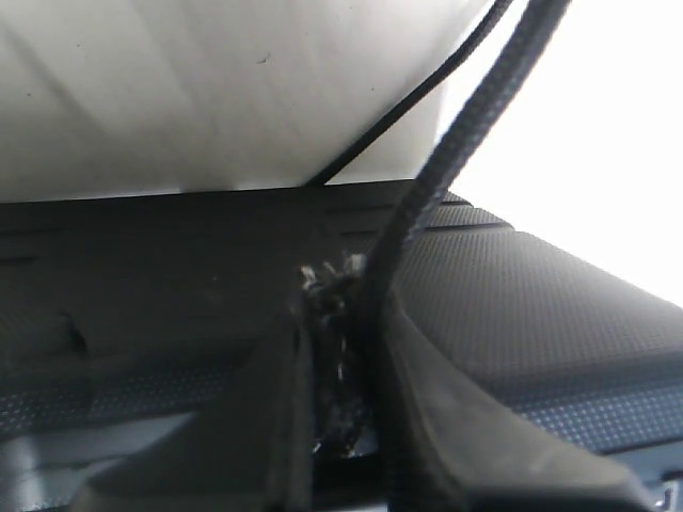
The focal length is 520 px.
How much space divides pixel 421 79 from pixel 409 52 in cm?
1.8

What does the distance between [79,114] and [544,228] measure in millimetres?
320

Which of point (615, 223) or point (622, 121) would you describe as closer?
point (622, 121)

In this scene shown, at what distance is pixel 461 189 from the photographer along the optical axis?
331 mm

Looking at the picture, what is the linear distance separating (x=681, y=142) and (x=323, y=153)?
0.24 meters

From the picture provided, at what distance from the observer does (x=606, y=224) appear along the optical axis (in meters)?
0.41

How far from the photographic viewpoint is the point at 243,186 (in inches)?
11.18

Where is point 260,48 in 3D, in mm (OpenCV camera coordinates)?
(-32, -76, 217)

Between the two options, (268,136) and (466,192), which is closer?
(268,136)

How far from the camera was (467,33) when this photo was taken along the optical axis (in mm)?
234

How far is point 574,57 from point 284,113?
0.14 metres

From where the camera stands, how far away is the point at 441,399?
0.256ft

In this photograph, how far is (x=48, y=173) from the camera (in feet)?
0.81

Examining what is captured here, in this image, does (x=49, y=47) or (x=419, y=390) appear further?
(x=49, y=47)

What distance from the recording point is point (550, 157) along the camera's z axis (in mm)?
323

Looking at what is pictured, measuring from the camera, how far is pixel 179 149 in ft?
0.83

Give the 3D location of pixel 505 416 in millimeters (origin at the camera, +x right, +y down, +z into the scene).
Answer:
(23, 25, 73)

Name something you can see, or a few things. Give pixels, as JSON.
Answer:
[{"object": "frayed knot", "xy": [324, 284]}, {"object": "black cord", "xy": [459, 139]}]
